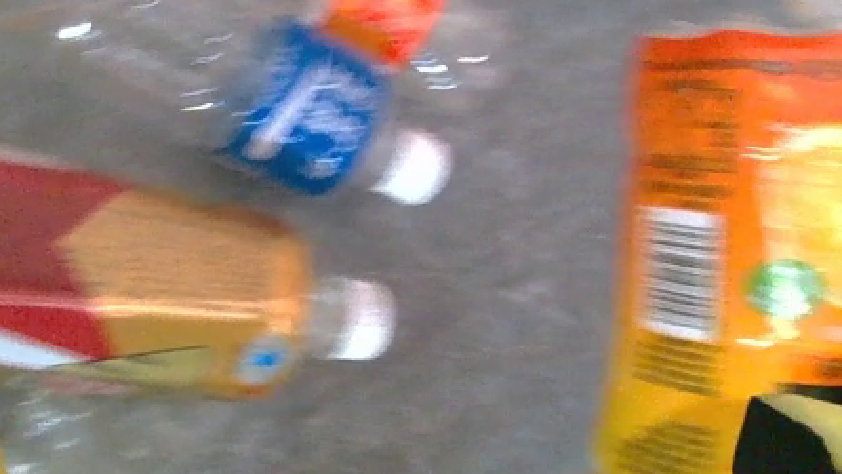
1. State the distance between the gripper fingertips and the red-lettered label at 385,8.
about 9.6 inches
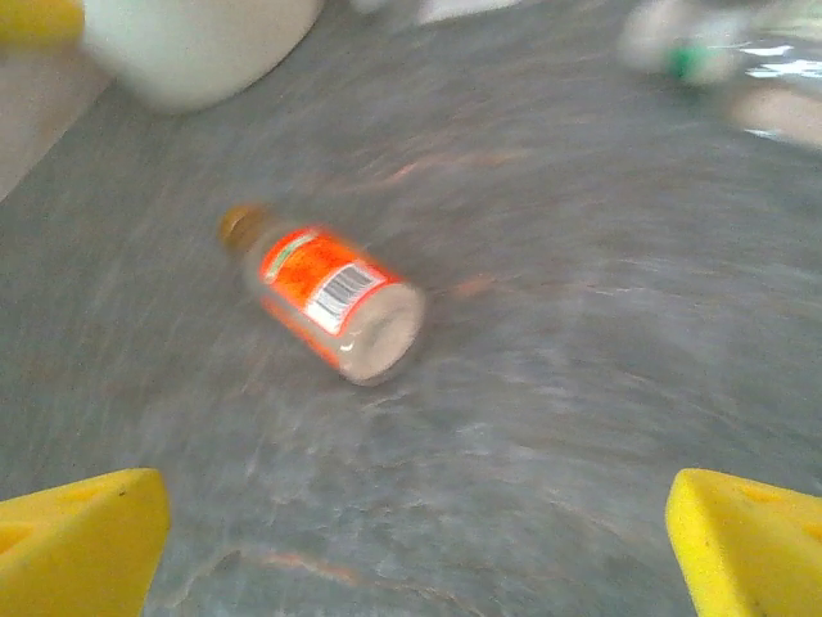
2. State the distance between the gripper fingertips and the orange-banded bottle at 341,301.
about 6.5 inches
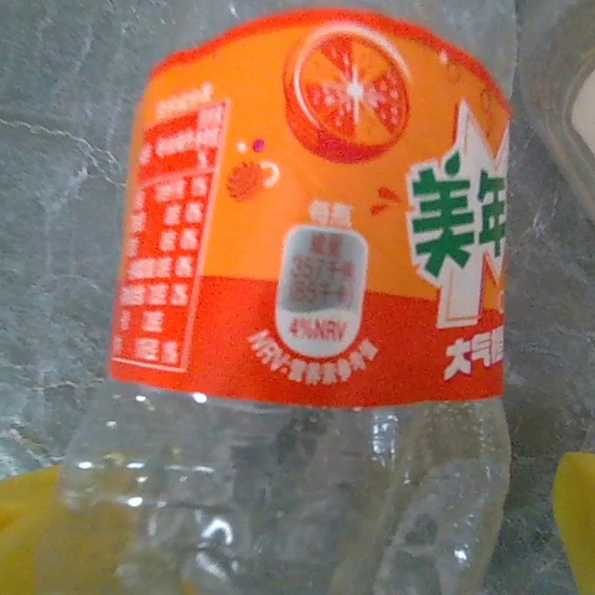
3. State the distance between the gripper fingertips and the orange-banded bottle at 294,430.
about 1.7 inches
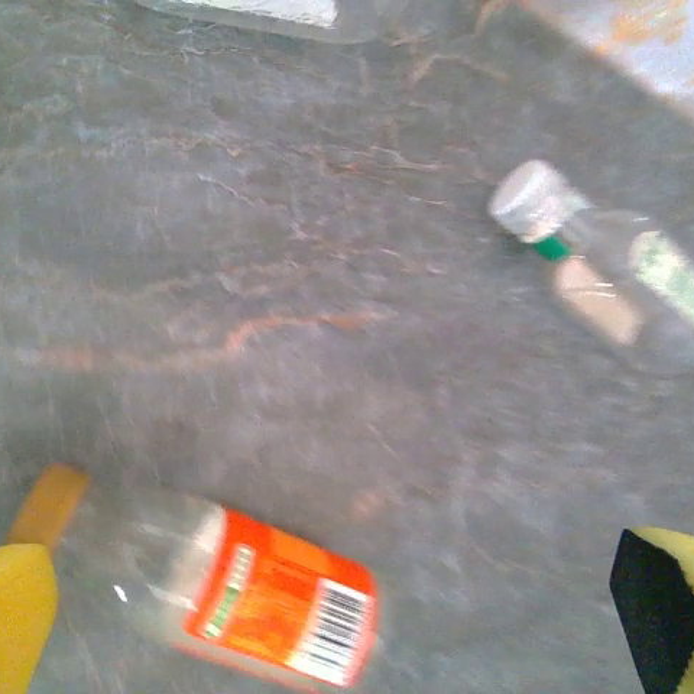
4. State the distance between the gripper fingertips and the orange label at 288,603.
about 5.8 inches
